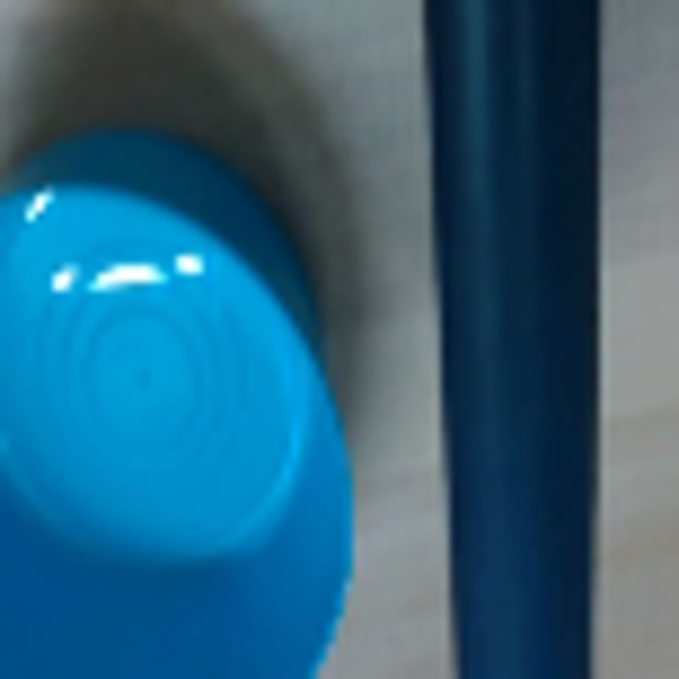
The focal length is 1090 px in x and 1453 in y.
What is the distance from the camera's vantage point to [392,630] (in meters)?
0.314

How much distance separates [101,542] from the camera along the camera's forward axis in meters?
0.299

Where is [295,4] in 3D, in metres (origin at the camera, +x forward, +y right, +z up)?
(0.244, -0.010, 0.057)

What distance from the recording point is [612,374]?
0.915 ft

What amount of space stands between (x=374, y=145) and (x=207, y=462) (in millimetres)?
81

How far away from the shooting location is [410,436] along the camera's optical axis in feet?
0.943

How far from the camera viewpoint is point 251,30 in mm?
247

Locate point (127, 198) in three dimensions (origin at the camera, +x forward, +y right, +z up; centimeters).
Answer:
(21.8, -4.2, 2.1)

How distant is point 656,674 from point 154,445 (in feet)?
0.503

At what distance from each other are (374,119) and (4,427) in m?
0.116

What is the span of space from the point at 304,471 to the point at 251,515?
2.0 centimetres

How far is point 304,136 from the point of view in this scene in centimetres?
25.6

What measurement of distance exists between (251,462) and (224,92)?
0.252 feet

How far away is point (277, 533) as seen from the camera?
11.38 inches

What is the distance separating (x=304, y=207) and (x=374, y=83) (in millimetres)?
29

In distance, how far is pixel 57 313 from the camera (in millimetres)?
277

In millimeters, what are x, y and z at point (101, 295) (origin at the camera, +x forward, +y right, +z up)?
(275, -59, 8)

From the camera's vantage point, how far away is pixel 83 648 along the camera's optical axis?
289mm
